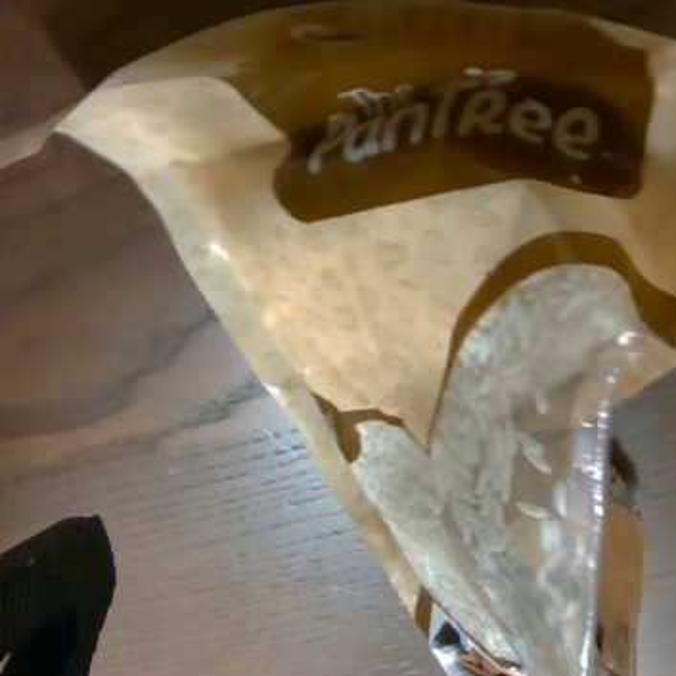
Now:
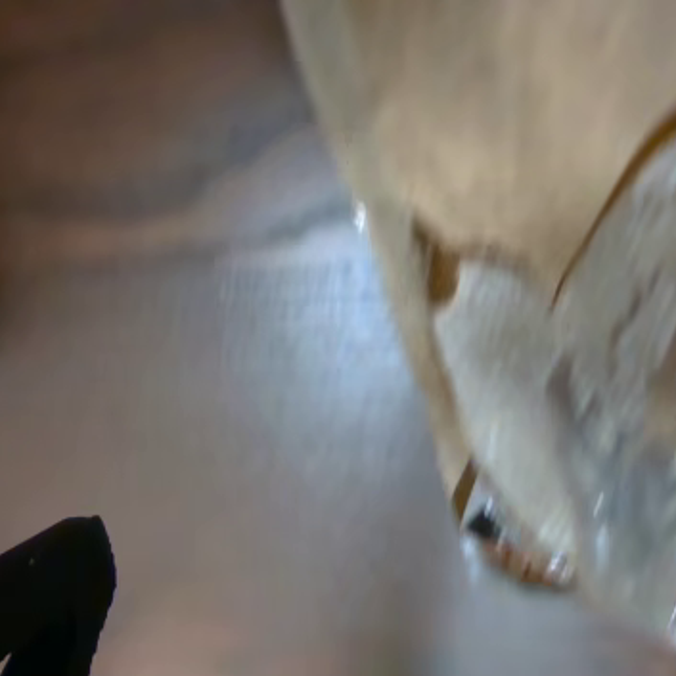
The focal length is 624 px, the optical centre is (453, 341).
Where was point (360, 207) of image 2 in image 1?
[272, 386]
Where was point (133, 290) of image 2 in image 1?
[90, 482]
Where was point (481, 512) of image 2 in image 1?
[446, 623]
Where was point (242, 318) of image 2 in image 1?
[191, 489]
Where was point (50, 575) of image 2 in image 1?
on the gripper
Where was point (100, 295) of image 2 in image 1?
[62, 492]
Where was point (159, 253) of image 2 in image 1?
[108, 447]
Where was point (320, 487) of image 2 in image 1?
[295, 626]
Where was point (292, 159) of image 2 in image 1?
[206, 353]
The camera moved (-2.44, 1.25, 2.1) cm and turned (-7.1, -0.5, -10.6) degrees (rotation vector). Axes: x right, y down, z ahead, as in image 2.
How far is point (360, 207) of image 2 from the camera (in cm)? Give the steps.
Match in image 1: (272, 386)
Lens distortion: small
Without the rotation = (272, 386) rotated by (7.1, 0.5, 10.6) degrees = (279, 275)
Parallax in x = 279 − 360 = -81 px
Pixels from centre = 279 − 453 = -174 px
Depth = (focal length × move right − pixels from centre × move ahead) ÷ parallax = (624 × (-2.44) − (-174) × 2.1) ÷ (-81) = (-1522.56 − (-365.4)) ÷ (-81) = -1157.16 ÷ (-81) = 14.3 cm
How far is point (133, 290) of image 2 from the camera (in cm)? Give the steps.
Match in image 1: (90, 482)
Lens distortion: small
Without the rotation = (90, 482) rotated by (7.1, 0.5, 10.6) degrees = (90, 336)
Parallax in y = 336 − 290 = 46 px
Pixels from centre = 336 − 341 = -5 px
Depth = (focal length × move down − pixels from centre × move ahead) ÷ parallax = (624 × 1.25 − (-5) × 2.1) ÷ 46 = (780 − (-10.5)) ÷ 46 = 790.5 ÷ 46 = 17.2 cm
